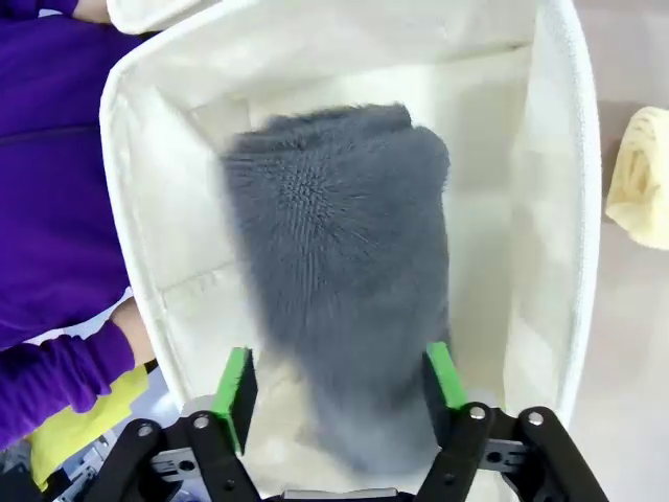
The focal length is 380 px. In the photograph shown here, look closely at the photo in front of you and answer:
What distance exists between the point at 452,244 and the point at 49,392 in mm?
462

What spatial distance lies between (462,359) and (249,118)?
0.24 metres

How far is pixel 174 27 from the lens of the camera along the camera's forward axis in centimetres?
13.6

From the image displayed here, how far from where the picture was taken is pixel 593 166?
9.7 centimetres

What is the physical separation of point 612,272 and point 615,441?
0.570 ft

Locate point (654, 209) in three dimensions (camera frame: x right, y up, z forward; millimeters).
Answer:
(166, 25, 144)

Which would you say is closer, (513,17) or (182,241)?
(513,17)

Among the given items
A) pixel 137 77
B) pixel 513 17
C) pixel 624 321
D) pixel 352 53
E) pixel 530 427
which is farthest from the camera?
pixel 624 321

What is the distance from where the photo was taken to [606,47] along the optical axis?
0.552ft

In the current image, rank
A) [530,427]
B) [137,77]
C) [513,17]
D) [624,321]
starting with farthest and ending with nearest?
[624,321], [137,77], [513,17], [530,427]

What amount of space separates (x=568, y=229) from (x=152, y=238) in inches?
8.04

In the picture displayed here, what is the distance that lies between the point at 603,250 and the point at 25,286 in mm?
502

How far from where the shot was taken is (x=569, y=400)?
0.12m

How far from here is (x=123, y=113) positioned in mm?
171

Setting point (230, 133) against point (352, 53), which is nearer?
point (352, 53)

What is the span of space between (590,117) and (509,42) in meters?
0.11

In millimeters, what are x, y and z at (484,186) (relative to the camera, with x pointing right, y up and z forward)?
(98, 46, 231)

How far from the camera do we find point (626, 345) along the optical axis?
0.22 meters

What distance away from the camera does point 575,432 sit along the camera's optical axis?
261 millimetres

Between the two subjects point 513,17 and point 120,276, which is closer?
point 513,17

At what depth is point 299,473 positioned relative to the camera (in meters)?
0.24

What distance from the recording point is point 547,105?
11.8 centimetres

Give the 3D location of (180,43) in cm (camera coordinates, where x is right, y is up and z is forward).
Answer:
(-7.1, 9.8, 14.6)
